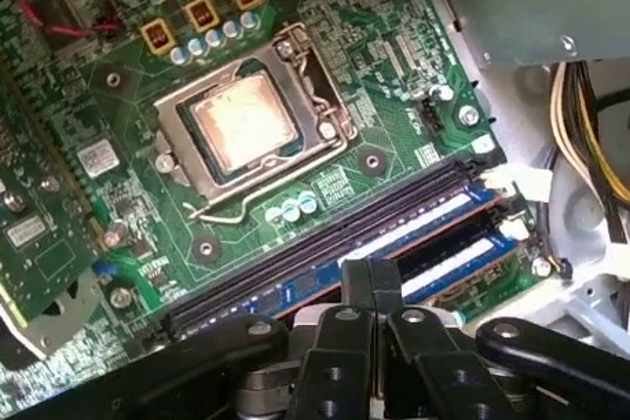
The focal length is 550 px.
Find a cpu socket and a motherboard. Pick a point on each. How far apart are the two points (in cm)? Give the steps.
Cpu socket: pixel (264, 119), depth ~ 21.1 cm
Motherboard: pixel (207, 101), depth ~ 20.8 cm
Gap in the image plane ~ 2.3 cm
Depth gap = 21.1 - 20.8 = 0.3 cm
Straight-line distance = sqrt(gap in the image plane**2 + depth gap**2) = sqrt(2.3**2 + 0.3**2) = 2.3 cm
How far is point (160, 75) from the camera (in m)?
0.210
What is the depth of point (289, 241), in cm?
22.1
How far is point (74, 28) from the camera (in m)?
0.204
